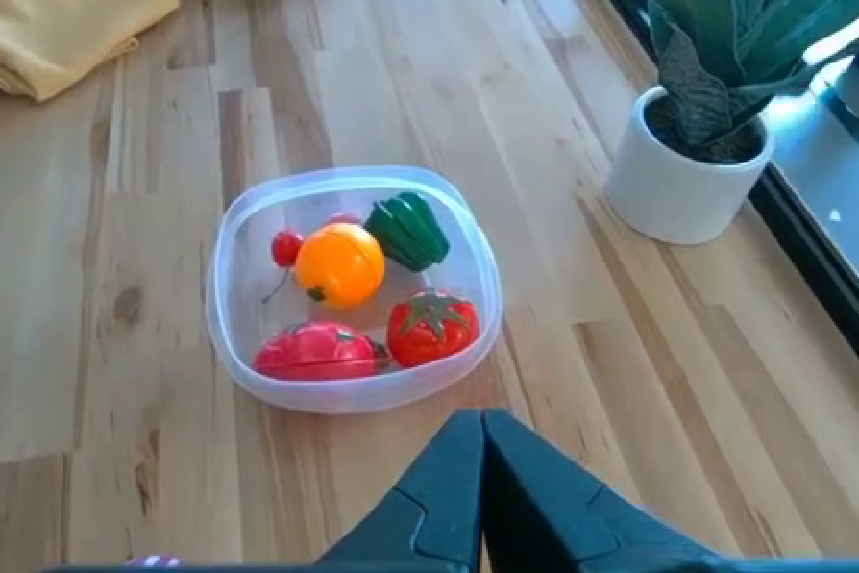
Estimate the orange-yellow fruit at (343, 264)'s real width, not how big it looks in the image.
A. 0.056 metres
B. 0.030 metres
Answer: A.
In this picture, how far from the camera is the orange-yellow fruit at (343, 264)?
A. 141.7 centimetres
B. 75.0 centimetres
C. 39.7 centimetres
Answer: C.
